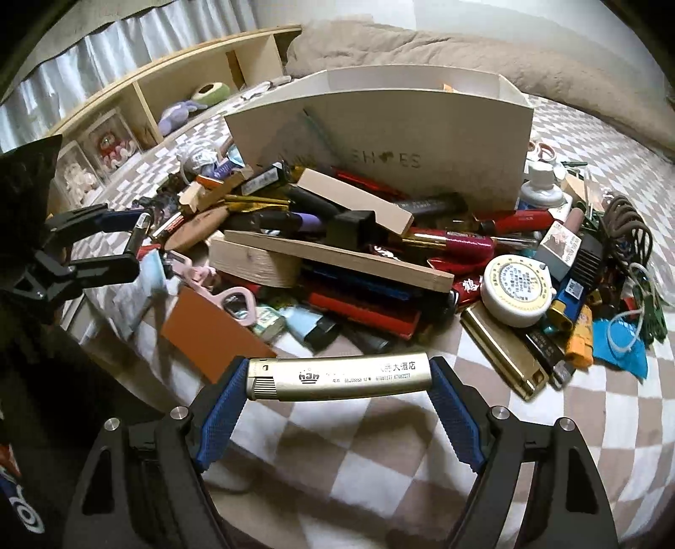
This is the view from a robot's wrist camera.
**Question:** Is the point at x=501, y=350 at a shallower depth than the gold lighter at x=337, y=375? (yes/no)
**Answer:** no

**Question:** I'd like the distance from the camera to the point at x=236, y=300. Give it in cm.
**Answer:** About 17.9 cm.

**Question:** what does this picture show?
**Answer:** A gripper holding a slim gold object in front of a messy pile of small items and a white box on a checkered bed.

**Question:** By what amount is the white shoe box at x=379, y=139 deeper than the round white tin at x=517, y=289 in cm?
**Answer:** Just about 5.7 cm.

**Question:** Estimate how far from the lens the point at x=362, y=310 is. Give it in cm.
**Answer:** About 15.5 cm from the camera.

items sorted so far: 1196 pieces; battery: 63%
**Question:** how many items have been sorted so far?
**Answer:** 1196 pieces

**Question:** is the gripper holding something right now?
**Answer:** Yes, it's holding something.

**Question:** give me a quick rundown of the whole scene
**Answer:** A gripper with blue pads holds a slim pale-gold object above a checkered bedspread. Behind it is a big pile of small odds and ends, with a white box marked SHOES at the back. A wooden shelf with a few toys runs along the left, near a curtain.

